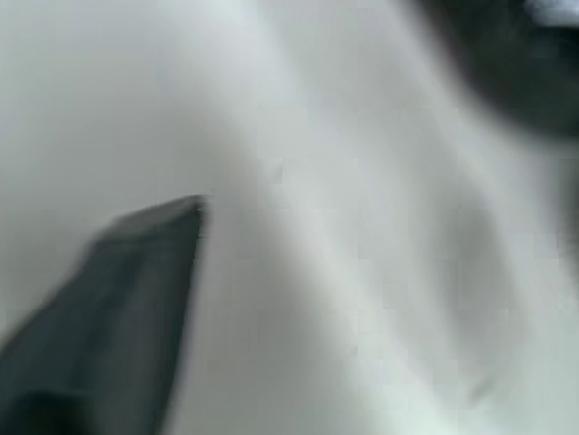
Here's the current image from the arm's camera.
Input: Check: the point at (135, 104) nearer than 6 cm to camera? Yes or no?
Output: No
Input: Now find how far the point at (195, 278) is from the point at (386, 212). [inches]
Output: 2 in
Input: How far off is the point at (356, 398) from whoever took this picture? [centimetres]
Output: 12 cm
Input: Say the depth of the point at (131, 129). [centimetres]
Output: 12 cm
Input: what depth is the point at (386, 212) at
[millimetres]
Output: 129 mm
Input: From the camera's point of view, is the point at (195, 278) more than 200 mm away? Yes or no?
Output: No
